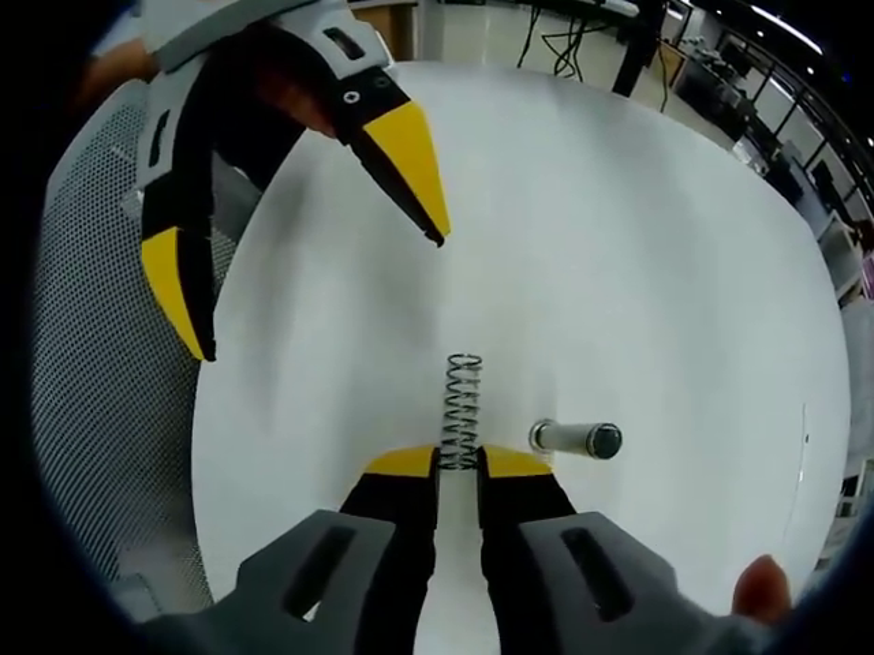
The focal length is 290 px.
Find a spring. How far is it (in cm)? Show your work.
Pixel: (463, 404)
Edges: (443, 411), (478, 413)
Size in pixels = √((478 - 443)² + (413 - 411)²) = 35 px
Real size ≈ 1.6 cm
Depth = focal length · real size / size in pixels = 290 · 1.6 / 35 = 13.3 cm
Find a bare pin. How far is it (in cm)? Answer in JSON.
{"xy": [572, 441], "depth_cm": 8.3}
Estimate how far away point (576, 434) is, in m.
0.08
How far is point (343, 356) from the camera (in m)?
0.14
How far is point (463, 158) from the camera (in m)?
0.19
